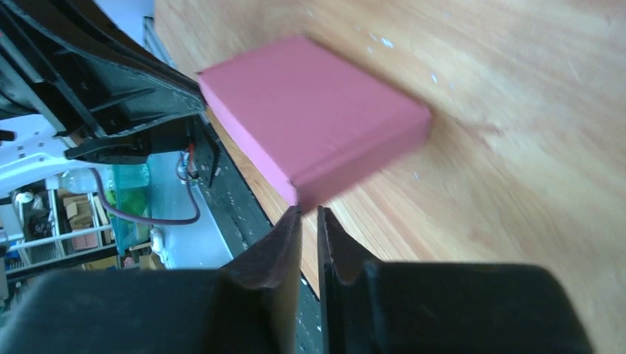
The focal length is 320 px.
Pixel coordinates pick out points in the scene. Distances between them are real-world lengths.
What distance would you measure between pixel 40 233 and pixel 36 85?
4216 millimetres

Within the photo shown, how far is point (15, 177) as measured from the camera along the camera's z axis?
1.302 feet

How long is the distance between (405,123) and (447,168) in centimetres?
3.4

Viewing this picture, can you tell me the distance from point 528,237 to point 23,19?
0.291m

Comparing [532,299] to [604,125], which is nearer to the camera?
[532,299]

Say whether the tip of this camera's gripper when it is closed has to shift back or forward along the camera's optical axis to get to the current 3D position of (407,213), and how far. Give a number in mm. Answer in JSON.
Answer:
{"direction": "forward", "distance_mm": 42}

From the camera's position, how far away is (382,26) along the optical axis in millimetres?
183

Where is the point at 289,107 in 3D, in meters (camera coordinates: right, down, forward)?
(-0.011, -0.037, 0.171)

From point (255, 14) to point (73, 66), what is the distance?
0.514 ft

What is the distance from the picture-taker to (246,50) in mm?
317

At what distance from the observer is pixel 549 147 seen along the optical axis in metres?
0.128

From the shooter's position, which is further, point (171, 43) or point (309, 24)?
point (171, 43)

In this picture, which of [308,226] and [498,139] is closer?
[498,139]

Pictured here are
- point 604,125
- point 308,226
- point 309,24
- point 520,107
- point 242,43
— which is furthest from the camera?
point 242,43

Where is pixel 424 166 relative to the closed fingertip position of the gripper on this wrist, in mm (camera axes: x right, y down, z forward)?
(70, -23, 27)

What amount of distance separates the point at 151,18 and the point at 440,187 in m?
0.668

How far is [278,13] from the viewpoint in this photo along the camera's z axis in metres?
0.263

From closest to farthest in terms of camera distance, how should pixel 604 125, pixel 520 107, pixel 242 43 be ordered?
pixel 604 125
pixel 520 107
pixel 242 43

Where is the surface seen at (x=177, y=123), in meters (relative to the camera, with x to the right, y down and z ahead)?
(-0.188, -0.073, 0.448)

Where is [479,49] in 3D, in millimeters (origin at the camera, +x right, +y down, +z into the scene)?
(77, -57, 143)

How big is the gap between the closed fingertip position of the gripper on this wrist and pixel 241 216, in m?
0.253

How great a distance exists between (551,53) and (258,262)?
0.442 feet

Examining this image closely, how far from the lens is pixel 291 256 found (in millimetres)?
98

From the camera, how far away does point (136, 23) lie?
0.617 meters

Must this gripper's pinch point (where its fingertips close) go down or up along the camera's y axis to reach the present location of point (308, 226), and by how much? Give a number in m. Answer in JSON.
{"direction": "down", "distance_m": 0.028}

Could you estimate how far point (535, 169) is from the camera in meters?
0.133

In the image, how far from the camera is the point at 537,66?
12.7cm
